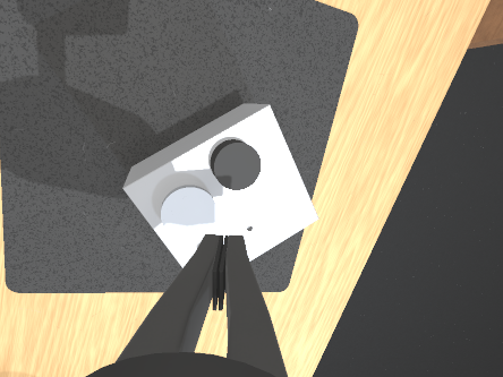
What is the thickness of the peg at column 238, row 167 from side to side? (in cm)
3 cm
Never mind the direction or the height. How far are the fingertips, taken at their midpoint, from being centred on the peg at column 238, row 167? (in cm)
4 cm
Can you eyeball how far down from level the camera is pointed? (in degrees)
66 deg
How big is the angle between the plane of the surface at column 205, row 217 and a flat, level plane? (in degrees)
0 deg
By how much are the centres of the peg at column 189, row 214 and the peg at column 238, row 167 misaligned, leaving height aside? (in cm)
5 cm
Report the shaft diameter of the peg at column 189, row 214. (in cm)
4 cm
